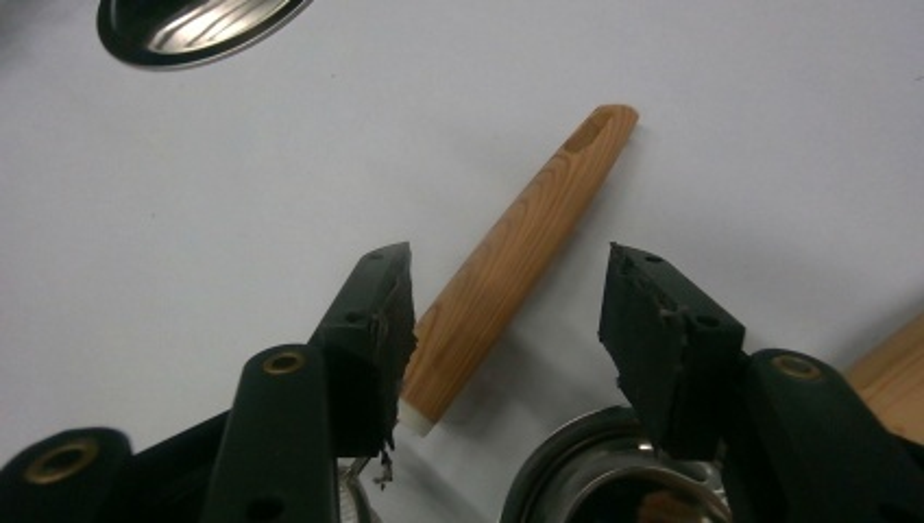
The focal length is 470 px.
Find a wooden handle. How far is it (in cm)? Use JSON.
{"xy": [463, 321], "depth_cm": 12.6}
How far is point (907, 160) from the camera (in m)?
0.144
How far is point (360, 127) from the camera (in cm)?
19.4
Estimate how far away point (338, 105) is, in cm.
20.1
